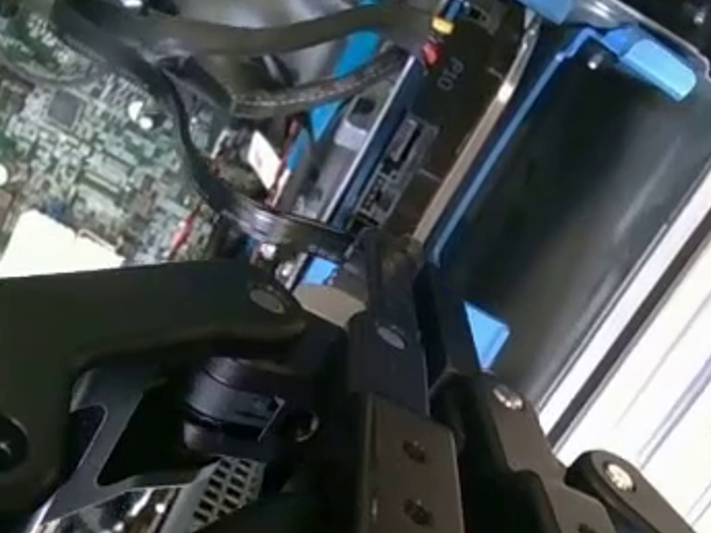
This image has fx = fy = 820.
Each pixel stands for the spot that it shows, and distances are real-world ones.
Between the point at (271, 443) and the point at (637, 525), the distance is 5.0cm.
The direct distance between the point at (81, 319) and the point at (168, 9) works out to 25.1cm.
Measured from the camera, the closer of the point at (637, 525) and the point at (664, 58) is the point at (637, 525).
The point at (34, 327) sits 8.7cm from the camera.
The point at (187, 222) sits 33.8cm from the camera.
